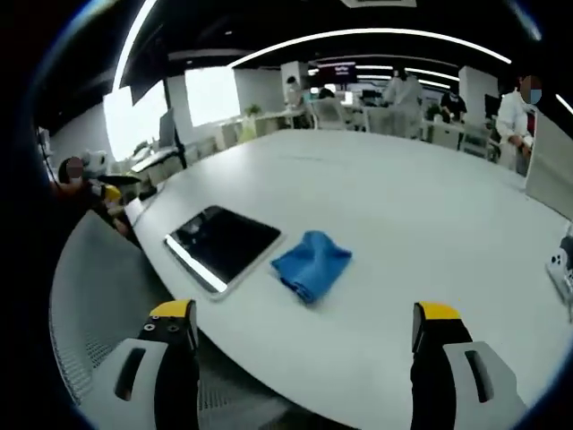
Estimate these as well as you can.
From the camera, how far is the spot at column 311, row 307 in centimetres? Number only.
20.6
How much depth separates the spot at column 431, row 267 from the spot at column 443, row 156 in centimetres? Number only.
42.6
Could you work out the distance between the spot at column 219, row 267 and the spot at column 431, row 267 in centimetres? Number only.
31.8
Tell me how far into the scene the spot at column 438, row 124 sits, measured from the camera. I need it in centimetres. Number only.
184.4
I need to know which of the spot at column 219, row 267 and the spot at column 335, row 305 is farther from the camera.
spot at column 219, row 267
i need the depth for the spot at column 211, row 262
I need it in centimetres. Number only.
27.5
